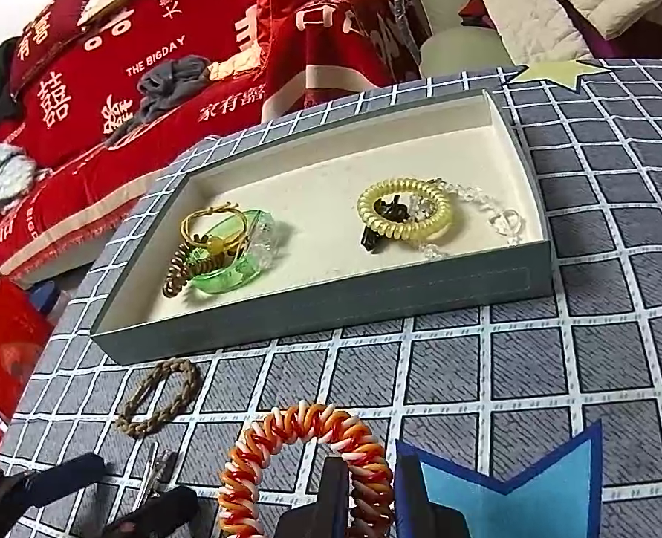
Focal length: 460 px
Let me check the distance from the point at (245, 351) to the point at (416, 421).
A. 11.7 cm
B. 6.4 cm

A

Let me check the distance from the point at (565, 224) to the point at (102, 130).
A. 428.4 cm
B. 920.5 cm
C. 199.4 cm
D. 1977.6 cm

C

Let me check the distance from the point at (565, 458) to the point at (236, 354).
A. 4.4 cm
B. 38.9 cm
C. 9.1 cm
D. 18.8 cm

D

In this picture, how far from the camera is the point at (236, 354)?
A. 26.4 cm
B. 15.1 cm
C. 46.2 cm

A

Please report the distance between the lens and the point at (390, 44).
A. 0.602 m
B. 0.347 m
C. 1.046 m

C

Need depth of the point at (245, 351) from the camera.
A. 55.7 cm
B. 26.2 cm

B

